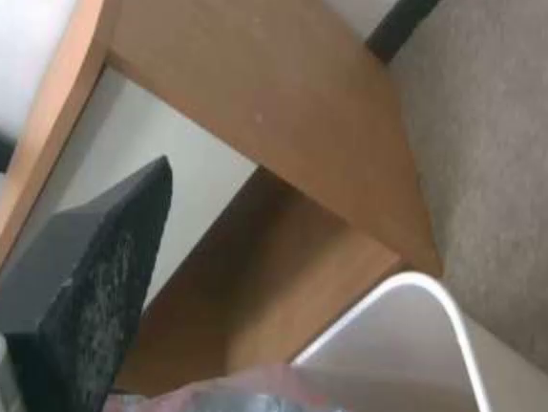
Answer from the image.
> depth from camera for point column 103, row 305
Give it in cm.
Roughly 9.3 centimetres.
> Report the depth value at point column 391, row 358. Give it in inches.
Roughly 12.9 inches.
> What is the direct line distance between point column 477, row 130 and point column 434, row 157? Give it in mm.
Roughly 68 millimetres.
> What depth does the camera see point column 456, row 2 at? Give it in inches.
Roughly 26.6 inches.
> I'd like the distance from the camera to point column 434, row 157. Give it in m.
Roughly 0.632 metres.
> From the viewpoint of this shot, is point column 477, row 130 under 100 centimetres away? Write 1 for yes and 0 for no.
1
